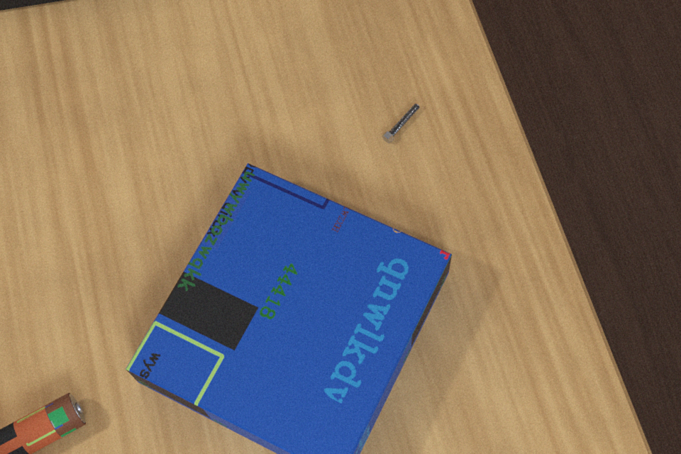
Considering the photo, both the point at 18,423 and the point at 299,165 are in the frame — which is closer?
the point at 18,423

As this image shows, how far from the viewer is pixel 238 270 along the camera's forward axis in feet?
1.29

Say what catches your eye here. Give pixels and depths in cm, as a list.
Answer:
- bolt [400, 124]: 43.9 cm
- box [291, 318]: 38.6 cm

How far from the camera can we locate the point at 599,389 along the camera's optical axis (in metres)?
0.39

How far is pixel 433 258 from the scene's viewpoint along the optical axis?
0.39 meters

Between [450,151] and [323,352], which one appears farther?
[450,151]

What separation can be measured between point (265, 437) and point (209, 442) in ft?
0.11

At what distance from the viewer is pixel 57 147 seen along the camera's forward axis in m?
0.45

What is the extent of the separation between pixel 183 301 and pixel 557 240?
0.517 feet

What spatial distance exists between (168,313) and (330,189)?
92 mm

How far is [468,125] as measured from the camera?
17.37 inches

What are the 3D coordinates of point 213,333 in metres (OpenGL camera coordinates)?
(-0.049, -0.041, -0.385)

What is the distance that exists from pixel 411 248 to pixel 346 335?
1.72 inches

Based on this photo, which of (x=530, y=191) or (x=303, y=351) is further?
(x=530, y=191)

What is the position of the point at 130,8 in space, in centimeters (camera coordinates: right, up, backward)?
(-10.0, 10.4, -47.3)

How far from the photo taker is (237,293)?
391mm

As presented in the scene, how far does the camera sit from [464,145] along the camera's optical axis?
43.8 centimetres

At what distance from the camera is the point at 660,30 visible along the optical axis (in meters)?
1.24
